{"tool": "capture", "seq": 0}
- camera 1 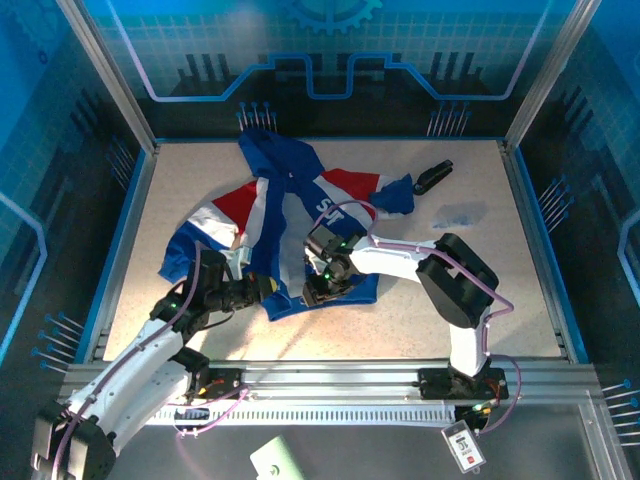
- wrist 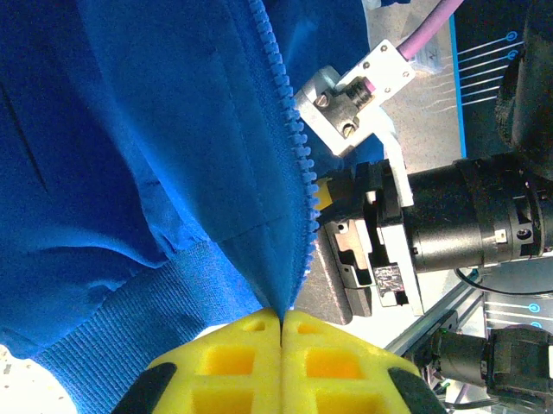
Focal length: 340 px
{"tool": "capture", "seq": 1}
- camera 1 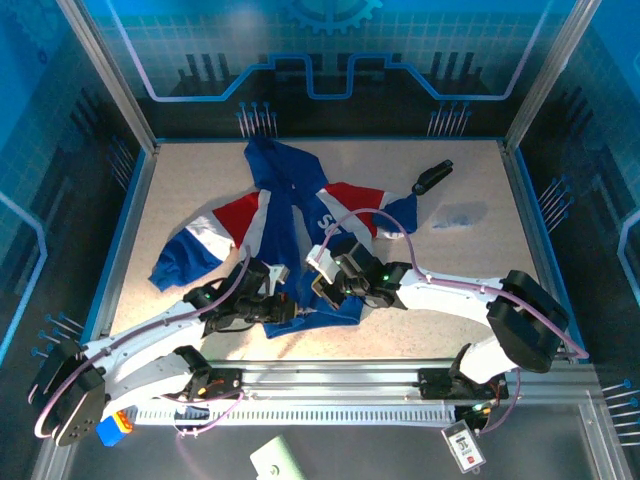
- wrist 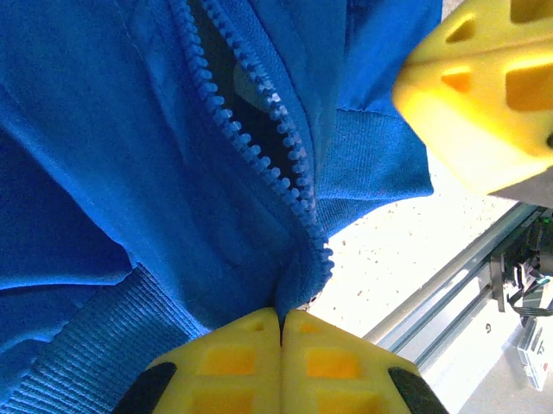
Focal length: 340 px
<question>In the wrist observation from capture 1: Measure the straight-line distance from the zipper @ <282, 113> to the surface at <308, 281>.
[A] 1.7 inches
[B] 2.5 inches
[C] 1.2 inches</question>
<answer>A</answer>
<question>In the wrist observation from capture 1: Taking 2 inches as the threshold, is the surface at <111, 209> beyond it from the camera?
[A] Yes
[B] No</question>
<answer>A</answer>
